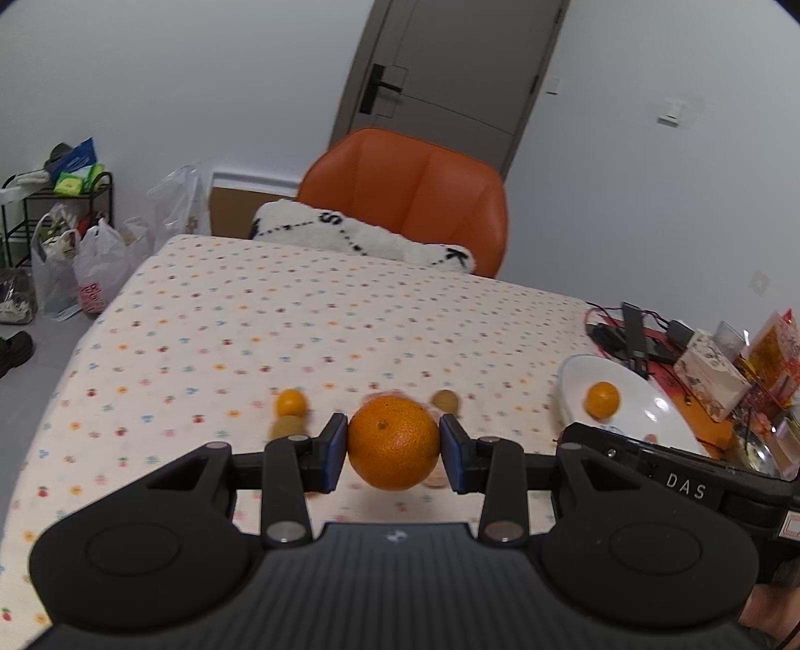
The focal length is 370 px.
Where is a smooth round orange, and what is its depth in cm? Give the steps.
Location: (393, 436)
Opposite edges: (393, 396), (393, 490)
Size in pixels = 490 - 396 = 94 px
Actual size ≈ 3.7 cm
Distance = focal length × actual size / size in pixels = 370 × 3.7 / 94 = 14.6 cm
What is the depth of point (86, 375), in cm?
20.6
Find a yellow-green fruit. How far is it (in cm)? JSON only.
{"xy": [287, 425], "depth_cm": 21.9}
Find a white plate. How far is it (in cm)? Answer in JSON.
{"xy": [645, 411], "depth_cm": 36.1}
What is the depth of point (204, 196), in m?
1.329
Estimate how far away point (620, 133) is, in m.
1.035
